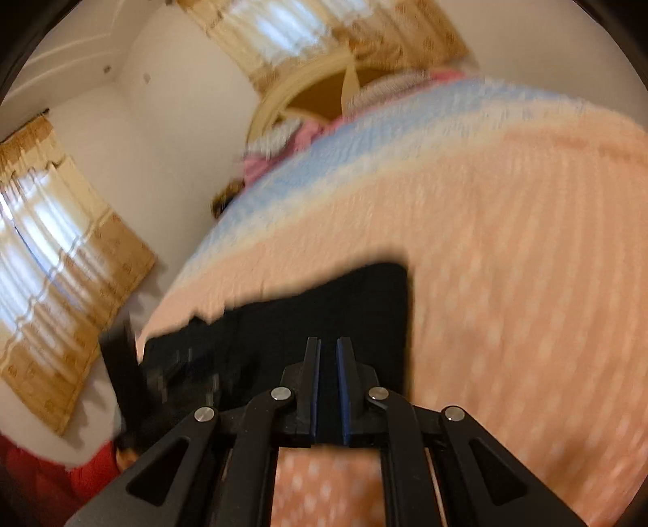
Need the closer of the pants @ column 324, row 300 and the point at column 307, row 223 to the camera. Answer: the pants @ column 324, row 300
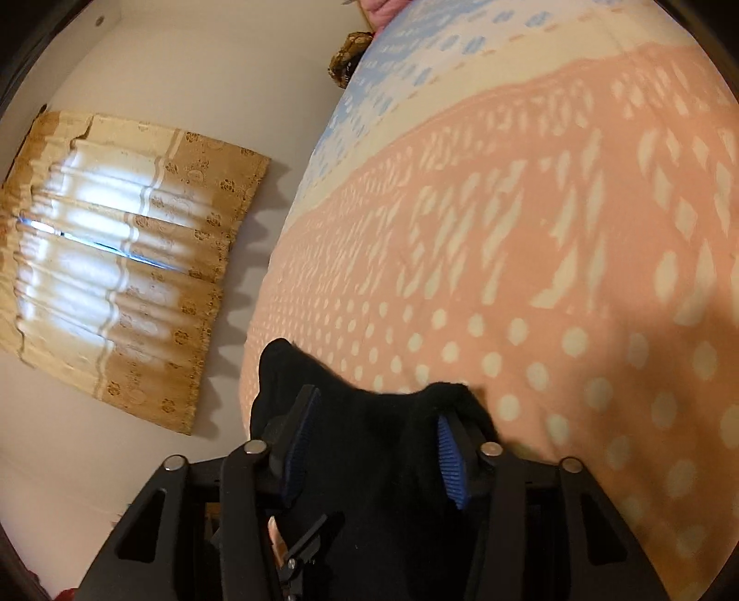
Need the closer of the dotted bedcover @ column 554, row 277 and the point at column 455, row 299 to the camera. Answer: the dotted bedcover @ column 554, row 277
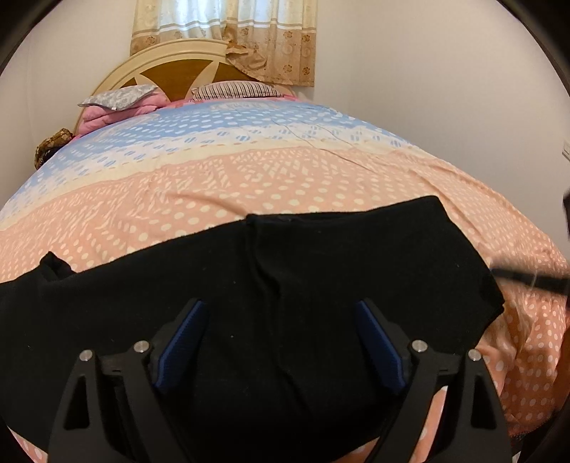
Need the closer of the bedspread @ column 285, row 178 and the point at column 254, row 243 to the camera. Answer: the point at column 254, row 243
